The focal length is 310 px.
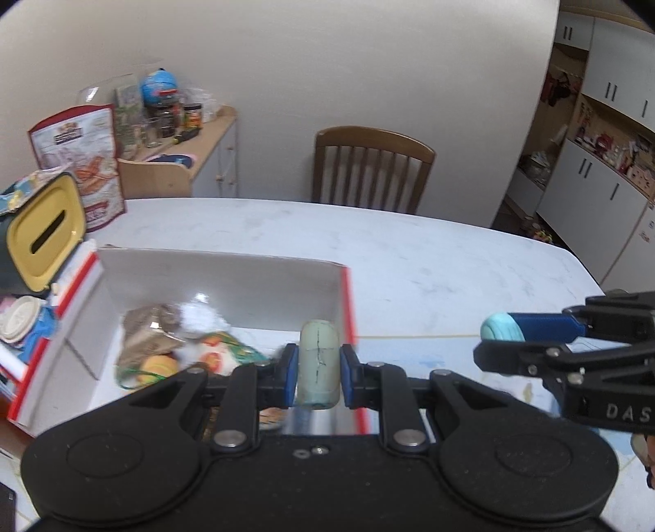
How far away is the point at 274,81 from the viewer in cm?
91.4

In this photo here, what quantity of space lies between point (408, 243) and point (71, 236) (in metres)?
0.592

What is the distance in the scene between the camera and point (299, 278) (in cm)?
30.3

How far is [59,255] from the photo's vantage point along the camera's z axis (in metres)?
0.351

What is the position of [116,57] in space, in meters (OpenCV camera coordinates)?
(-0.601, -0.650, 0.558)

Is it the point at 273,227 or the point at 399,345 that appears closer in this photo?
the point at 399,345

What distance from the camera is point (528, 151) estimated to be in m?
2.340

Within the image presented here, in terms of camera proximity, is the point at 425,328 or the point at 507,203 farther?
the point at 507,203

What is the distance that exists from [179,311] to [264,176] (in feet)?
3.224

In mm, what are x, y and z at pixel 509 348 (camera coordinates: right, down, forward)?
(94, 34, 129)

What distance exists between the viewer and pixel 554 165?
2025 mm

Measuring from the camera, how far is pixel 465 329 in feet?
1.302

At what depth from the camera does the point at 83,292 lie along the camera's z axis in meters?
0.240

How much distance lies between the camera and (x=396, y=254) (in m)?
0.499

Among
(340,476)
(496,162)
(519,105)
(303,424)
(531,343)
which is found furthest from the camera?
(496,162)

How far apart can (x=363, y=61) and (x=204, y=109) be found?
57.9 cm

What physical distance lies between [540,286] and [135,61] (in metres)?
1.291

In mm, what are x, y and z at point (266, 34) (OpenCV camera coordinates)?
(-189, -843, 786)

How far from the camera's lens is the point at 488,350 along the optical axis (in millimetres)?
138

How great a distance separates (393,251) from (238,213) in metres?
0.283

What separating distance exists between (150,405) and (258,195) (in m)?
1.244

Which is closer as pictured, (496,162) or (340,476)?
(340,476)

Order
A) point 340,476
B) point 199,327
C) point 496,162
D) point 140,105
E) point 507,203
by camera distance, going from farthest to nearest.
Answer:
point 507,203 → point 496,162 → point 140,105 → point 199,327 → point 340,476
